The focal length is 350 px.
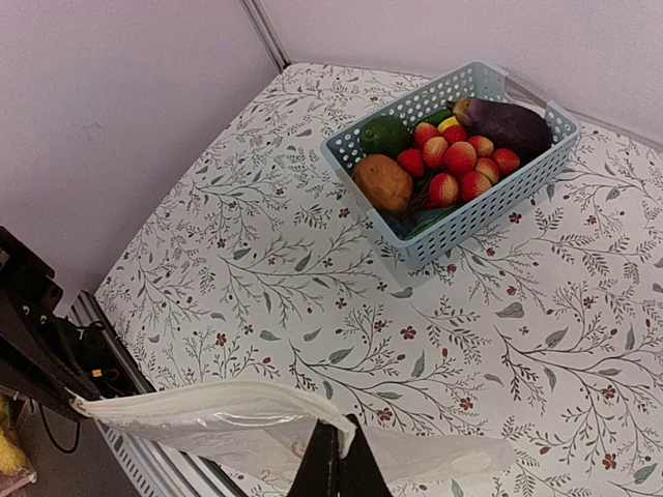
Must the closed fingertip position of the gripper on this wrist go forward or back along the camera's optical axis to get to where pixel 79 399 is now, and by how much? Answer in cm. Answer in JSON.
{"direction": "forward", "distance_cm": 4.5}

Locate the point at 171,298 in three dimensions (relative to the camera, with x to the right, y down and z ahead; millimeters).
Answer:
(-264, 85, 534)

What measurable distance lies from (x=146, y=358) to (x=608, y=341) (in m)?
0.637

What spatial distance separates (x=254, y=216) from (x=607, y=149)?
22.41 inches

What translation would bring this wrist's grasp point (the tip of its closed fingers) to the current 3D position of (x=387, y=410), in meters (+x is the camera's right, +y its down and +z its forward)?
(0.058, 0.125, 0.259)

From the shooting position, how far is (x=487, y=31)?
0.452 meters

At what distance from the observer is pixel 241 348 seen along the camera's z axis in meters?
0.447

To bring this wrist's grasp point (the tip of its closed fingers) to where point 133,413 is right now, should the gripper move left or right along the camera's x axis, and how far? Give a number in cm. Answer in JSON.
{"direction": "left", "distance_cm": 8.5}

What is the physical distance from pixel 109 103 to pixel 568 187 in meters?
0.793

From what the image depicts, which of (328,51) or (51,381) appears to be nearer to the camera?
(51,381)

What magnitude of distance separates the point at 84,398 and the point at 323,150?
1.305 ft

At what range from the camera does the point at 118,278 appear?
2.003 ft

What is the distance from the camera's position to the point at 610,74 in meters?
0.364

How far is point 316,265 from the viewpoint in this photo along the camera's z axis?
475 millimetres

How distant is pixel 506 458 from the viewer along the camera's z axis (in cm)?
28.5

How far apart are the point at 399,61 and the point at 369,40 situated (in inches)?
2.89

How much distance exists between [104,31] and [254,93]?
410 millimetres

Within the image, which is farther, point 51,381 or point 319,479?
point 51,381

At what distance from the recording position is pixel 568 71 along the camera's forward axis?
1.360 ft

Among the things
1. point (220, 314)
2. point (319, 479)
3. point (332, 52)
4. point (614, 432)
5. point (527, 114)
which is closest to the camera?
point (319, 479)

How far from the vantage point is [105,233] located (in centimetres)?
64.3

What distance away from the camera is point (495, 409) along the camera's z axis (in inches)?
12.37

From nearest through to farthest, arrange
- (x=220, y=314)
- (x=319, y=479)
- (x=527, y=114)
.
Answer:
1. (x=319, y=479)
2. (x=527, y=114)
3. (x=220, y=314)

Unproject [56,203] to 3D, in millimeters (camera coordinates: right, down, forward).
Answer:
(-535, -84, 535)

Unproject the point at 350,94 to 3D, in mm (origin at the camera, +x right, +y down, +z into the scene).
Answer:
(34, -294, 640)

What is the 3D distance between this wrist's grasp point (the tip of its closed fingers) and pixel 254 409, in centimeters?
2.7

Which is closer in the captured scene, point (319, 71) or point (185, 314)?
point (185, 314)
